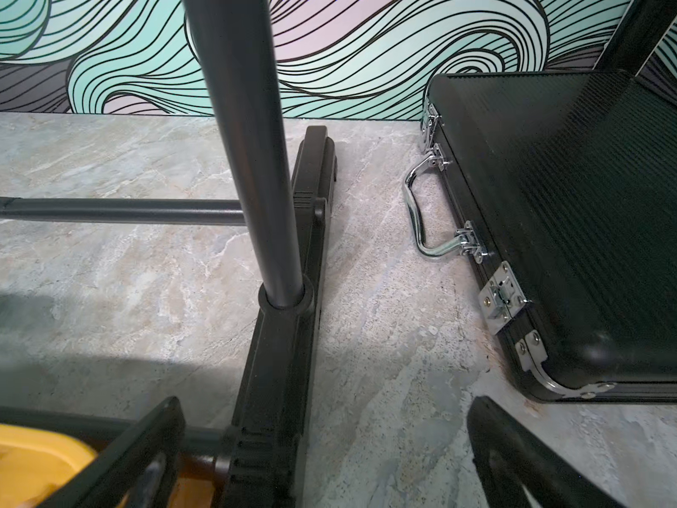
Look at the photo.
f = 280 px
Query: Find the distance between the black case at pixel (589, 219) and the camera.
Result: Around 19 cm.
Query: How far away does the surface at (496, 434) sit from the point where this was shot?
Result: Around 8 cm.
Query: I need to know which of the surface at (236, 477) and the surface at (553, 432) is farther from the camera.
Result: The surface at (553, 432).
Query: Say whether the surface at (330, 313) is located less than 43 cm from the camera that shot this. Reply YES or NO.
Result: YES.
